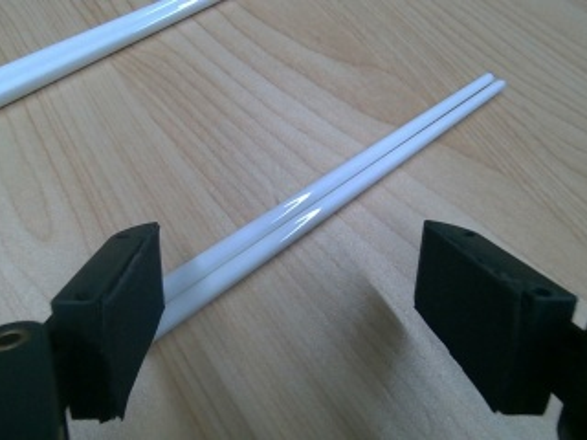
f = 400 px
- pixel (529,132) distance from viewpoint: 15.1 centimeters.
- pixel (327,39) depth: 15.9 centimeters.
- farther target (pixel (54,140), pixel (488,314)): Pixel (54,140).
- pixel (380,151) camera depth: 13.7 centimeters.
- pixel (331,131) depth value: 14.0 centimeters.
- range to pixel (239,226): 12.0 centimeters.
